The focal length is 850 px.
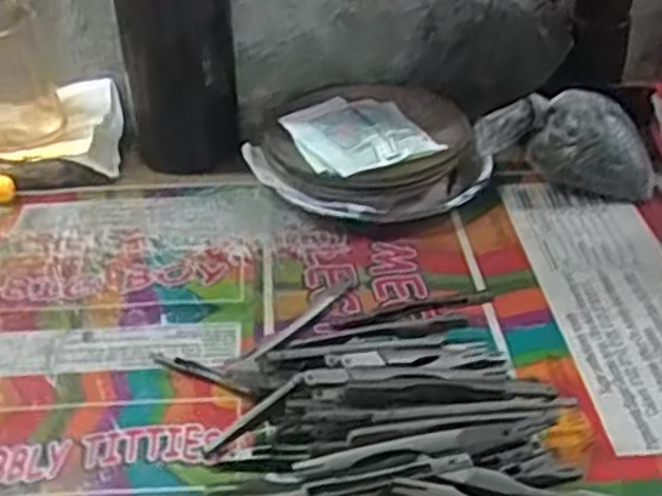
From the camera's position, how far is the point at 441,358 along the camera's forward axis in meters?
0.360

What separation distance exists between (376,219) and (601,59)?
0.184 metres

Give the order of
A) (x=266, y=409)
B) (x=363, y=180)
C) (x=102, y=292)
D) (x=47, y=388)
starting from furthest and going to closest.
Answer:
(x=363, y=180) > (x=102, y=292) > (x=47, y=388) > (x=266, y=409)

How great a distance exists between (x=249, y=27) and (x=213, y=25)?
0.221 ft

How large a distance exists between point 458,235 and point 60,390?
21.9 centimetres

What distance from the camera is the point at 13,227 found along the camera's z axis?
46.6cm

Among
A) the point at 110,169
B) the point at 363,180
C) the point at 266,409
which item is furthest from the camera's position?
the point at 110,169

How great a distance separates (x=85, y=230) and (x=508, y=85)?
0.259 m

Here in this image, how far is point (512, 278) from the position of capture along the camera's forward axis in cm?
43.0

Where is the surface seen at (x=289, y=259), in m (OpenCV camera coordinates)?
(-0.022, 0.006, 0.443)

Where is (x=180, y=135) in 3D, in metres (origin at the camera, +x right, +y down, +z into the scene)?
(-0.089, -0.067, 0.504)

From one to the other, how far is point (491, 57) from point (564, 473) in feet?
0.894

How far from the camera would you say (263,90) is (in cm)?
57.0

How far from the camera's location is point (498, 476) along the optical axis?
0.993 feet

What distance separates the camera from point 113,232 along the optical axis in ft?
1.517

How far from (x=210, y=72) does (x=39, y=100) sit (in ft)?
0.374

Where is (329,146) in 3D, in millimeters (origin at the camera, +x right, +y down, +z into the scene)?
(-1, -57, 480)

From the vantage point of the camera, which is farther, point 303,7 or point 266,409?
point 303,7

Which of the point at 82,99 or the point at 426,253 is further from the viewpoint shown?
the point at 82,99

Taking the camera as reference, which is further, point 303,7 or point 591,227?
point 303,7

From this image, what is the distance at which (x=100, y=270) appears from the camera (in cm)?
43.3

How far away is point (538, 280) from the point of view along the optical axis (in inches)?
16.81

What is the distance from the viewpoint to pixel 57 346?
38.6 centimetres
